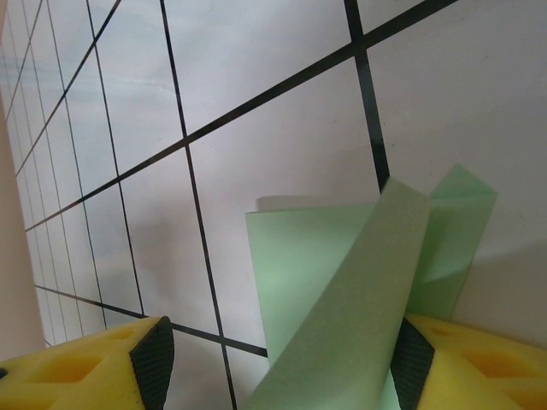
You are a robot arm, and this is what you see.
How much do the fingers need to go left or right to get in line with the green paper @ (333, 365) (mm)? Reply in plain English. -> In the left-right direction, the green paper @ (333, 365) is displaced from the claw by 13 mm to the right.
